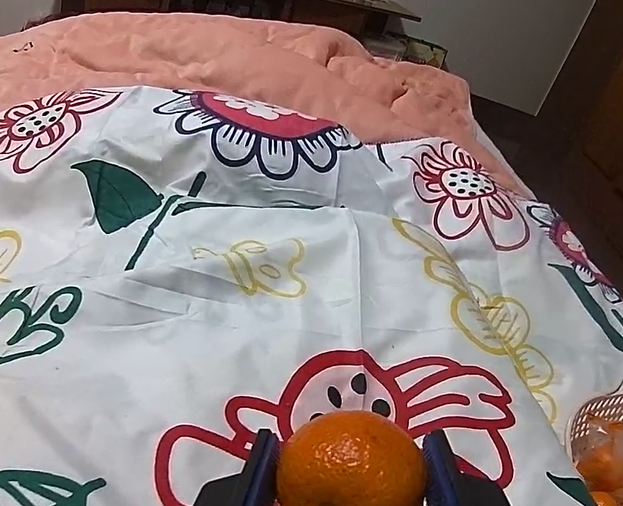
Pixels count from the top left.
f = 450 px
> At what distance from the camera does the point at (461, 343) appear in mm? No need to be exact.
Roughly 280 millimeters from the viewpoint.
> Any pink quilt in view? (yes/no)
Yes
